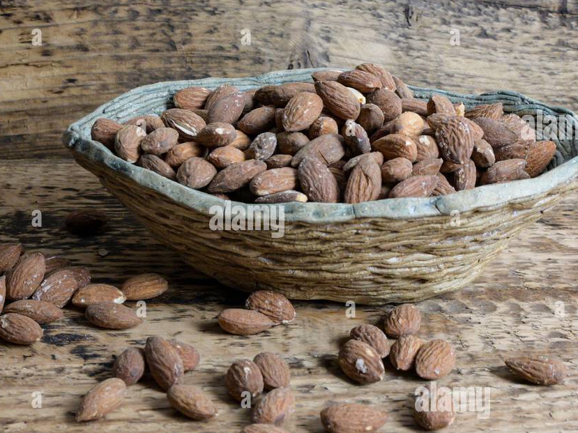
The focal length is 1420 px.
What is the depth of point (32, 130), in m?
0.761
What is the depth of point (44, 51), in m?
0.739
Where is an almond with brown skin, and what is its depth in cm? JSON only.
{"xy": [352, 420], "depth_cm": 51.0}
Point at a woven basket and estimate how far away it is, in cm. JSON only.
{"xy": [340, 232], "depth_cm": 54.0}
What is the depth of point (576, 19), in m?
0.758
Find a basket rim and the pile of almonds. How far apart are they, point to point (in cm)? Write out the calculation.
Basket rim: at (334, 213), depth ~ 53.3 cm
Pile of almonds: at (327, 142), depth ~ 57.7 cm
Offset in the image plane ~ 3.0 cm
Depth offset = 57.7 - 53.3 = 4.4 cm
Straight-line distance = sqrt(offset in the image plane**2 + depth offset**2) = sqrt(3.0**2 + 4.4**2) = 5.3 cm
